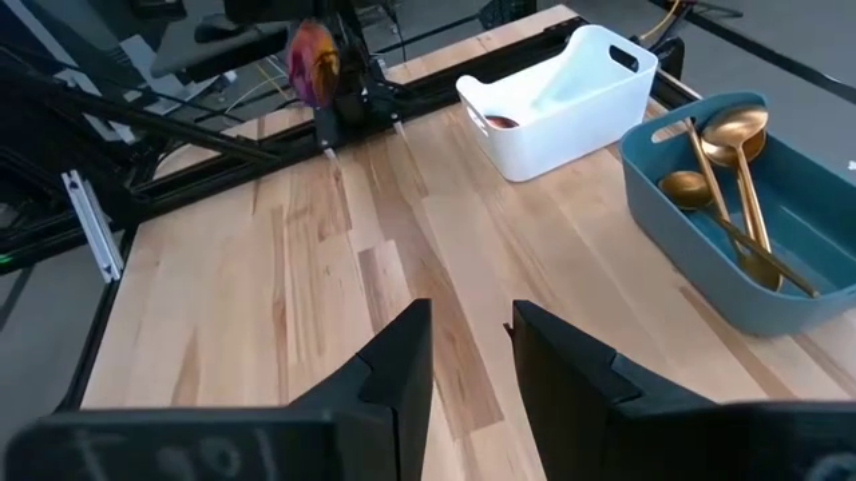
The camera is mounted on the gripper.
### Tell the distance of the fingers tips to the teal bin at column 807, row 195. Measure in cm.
40.0 cm

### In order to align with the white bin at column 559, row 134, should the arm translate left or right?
right

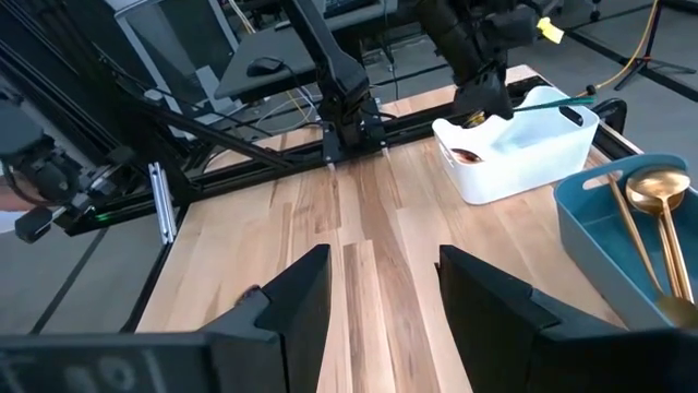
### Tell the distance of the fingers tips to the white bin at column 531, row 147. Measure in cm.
41.5 cm

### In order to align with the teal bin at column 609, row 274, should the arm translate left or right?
right

